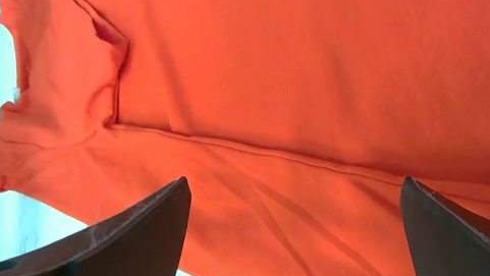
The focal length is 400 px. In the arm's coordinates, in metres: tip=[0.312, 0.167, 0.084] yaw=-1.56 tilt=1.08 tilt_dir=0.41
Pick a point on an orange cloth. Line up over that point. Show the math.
Orange cloth: at (291, 50)
Spot straight below the gripper: (366, 184)
Offset right in the image ≈ -0.049 m
Offset up in the image ≈ 0.079 m
Image right, in the arm's axes = (cos(yaw), sin(yaw)) = (cos(-1.56), sin(-1.56)) = (0.011, -1.000)
Image up, in the arm's axes = (-sin(yaw), cos(yaw)) = (1.000, 0.011)
Move = offset right × image right + offset up × image up = -0.049 × (0.011, -1.000) + 0.079 × (1.000, 0.011) = (0.078, 0.050) m
Goal = tip + move = (0.312, 0.167) + (0.078, 0.050) = (0.390, 0.217) m
Distance to move = √(0.078² + 0.050²) = 0.093 m
Lined up before the move (within 0.02 m)? 0.093 ≥ 0.02, so no
